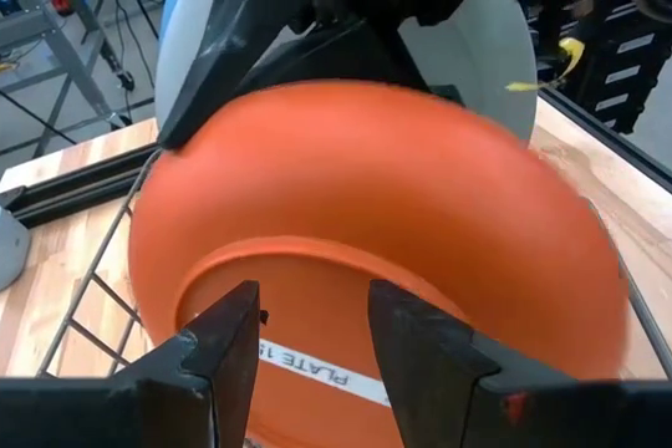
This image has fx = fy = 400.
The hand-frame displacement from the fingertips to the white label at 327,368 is 5 millimeters to the right, 39 millimeters down and 20 millimeters forward.
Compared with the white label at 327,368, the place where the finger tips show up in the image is higher.
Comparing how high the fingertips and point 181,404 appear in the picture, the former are higher.
